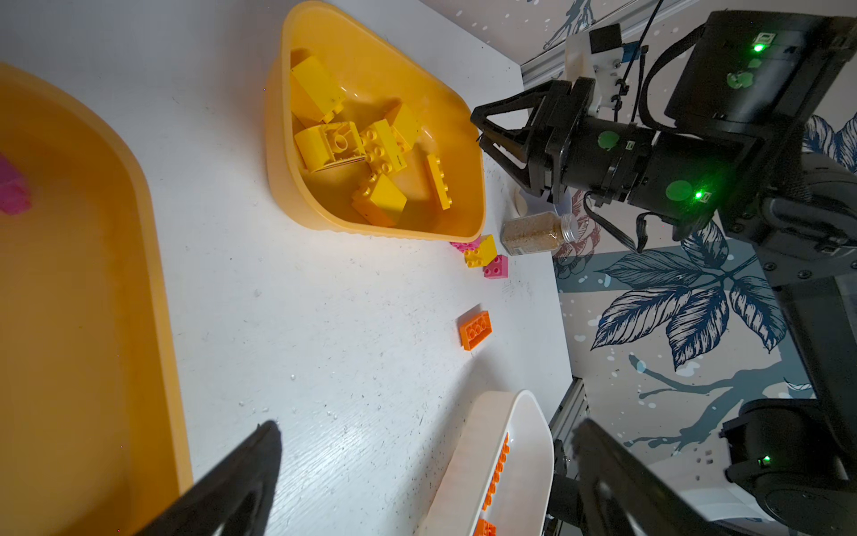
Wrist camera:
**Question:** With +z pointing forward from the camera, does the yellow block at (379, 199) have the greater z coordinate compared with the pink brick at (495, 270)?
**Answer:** no

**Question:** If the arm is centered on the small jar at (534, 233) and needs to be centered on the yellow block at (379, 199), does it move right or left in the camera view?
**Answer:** left

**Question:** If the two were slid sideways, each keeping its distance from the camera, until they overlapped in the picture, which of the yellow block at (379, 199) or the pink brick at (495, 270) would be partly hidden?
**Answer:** the pink brick

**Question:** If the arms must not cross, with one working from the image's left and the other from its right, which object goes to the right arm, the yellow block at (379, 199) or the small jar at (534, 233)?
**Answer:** the small jar

